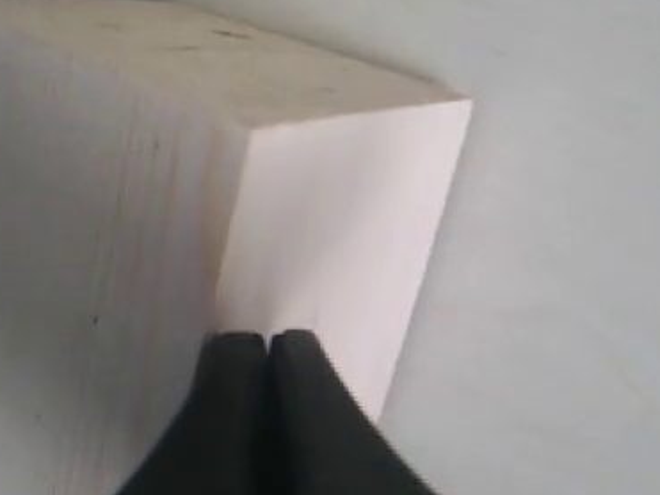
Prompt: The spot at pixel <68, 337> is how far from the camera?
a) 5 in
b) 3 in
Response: a

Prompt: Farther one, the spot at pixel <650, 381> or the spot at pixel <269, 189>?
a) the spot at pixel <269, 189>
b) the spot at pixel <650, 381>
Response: b

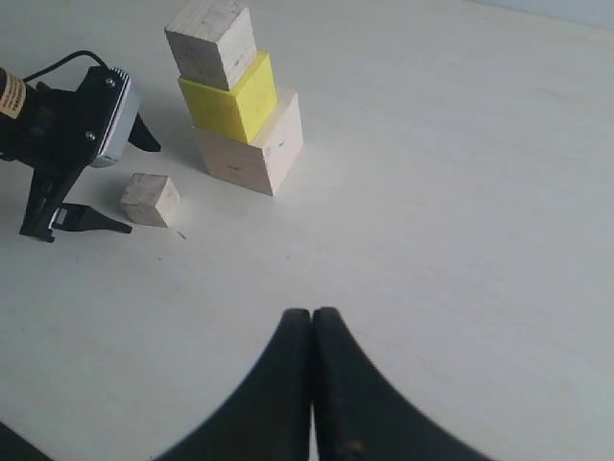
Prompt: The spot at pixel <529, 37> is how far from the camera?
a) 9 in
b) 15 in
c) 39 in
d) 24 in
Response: d

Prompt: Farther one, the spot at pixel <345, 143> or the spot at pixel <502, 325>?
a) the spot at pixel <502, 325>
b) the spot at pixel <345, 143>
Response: b

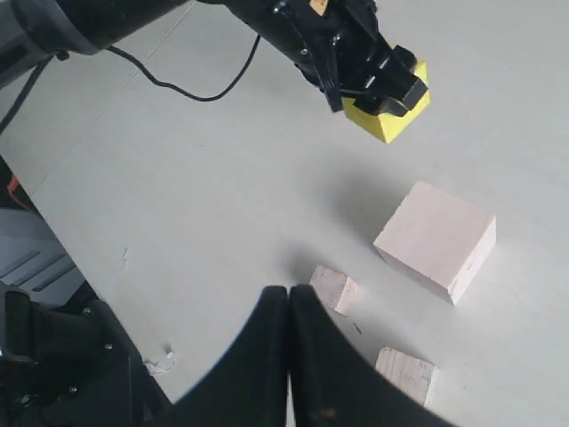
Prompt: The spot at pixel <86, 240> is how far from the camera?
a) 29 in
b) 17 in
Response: a

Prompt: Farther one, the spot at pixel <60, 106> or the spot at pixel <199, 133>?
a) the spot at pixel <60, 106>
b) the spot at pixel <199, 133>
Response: a

